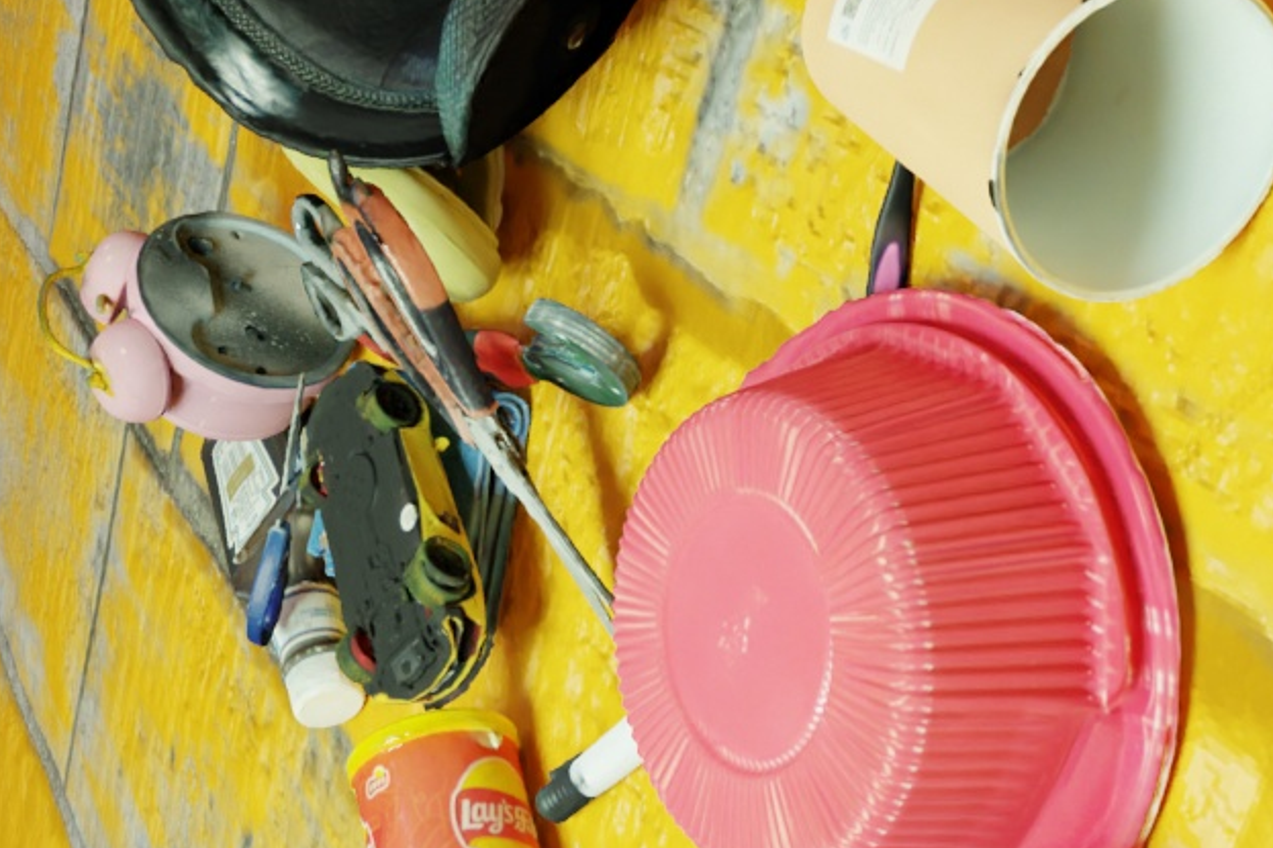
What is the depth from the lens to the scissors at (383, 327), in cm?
80.9
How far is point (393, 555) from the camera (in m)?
0.747
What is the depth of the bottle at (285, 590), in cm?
96.6
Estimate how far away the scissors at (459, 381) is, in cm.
69.5
